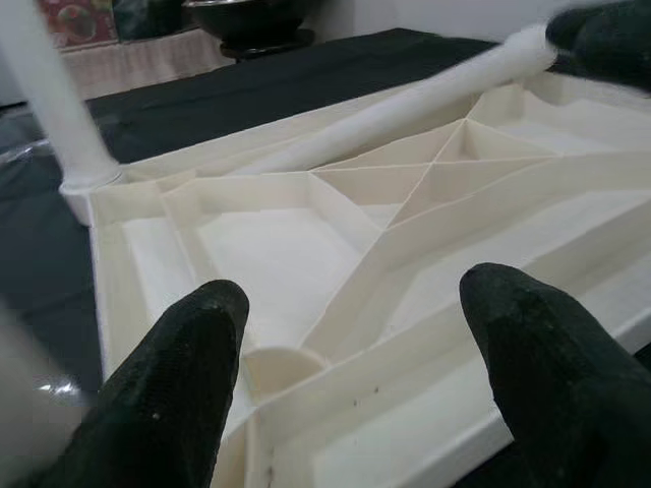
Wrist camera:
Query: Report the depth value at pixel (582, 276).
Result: Approx. 23.0 cm
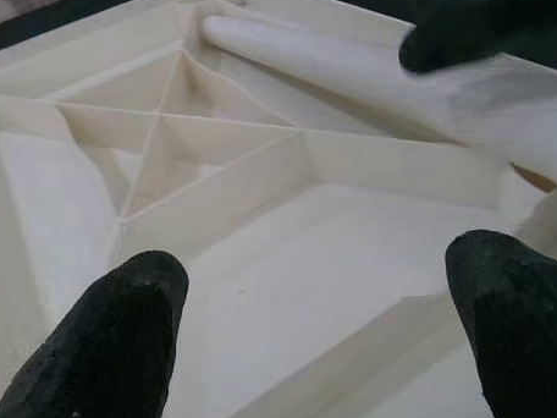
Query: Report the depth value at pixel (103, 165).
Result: Approx. 28.8 cm
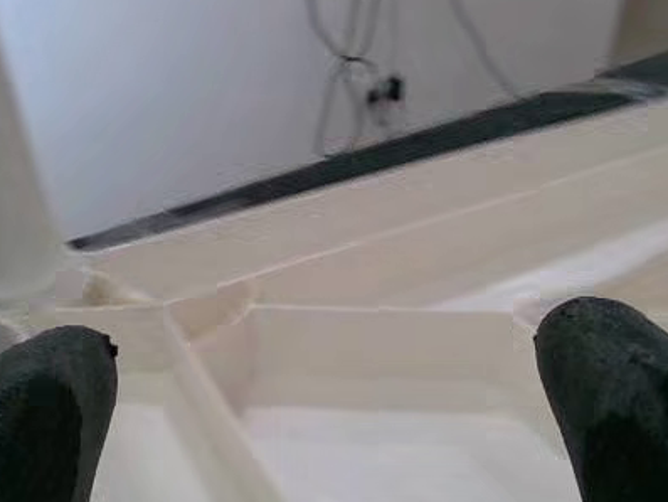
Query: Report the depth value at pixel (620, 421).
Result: Approx. 8.1 cm
